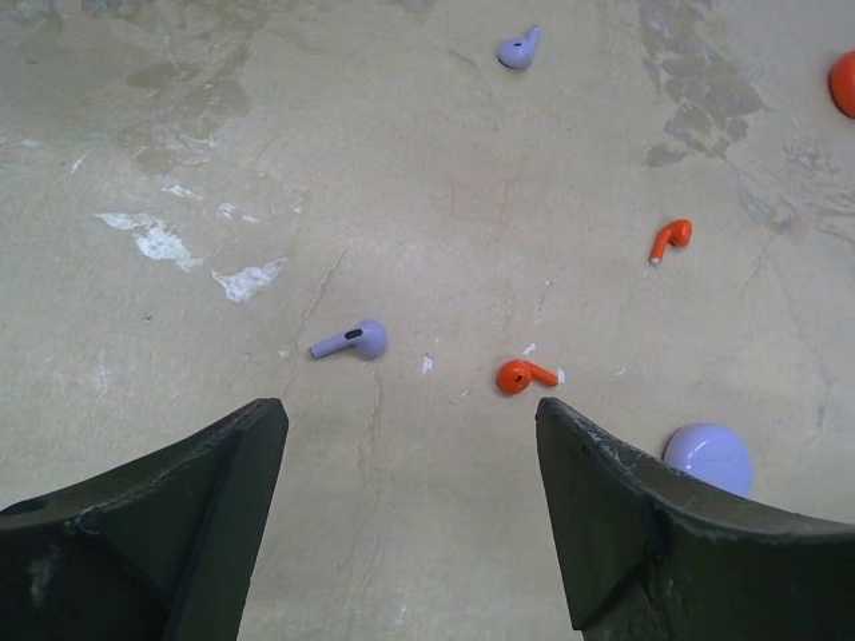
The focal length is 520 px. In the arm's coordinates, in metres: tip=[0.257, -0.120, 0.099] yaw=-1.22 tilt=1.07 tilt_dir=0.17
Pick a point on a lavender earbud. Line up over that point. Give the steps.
Lavender earbud: at (366, 337)
Going straight down, the gripper lands at: (353, 419)
Error right in the image ~ 0.002 m
Error up in the image ~ 0.034 m
Image right, in the arm's axes = (cos(yaw), sin(yaw)) = (cos(-1.22), sin(-1.22)) = (0.344, -0.939)
Image up, in the arm's axes = (-sin(yaw), cos(yaw)) = (0.939, 0.344)
Move = error right * image right + error up * image up = 0.002 * (0.344, -0.939) + 0.034 * (0.939, 0.344) = (0.033, 0.010) m
Goal = tip + move = (0.257, -0.120) + (0.033, 0.010) = (0.290, -0.110) m
Distance to move = sqrt(0.033**2 + 0.010**2) = 0.034 m
Lined up already (within 0.02 m)? 0.034 >= 0.02, so no
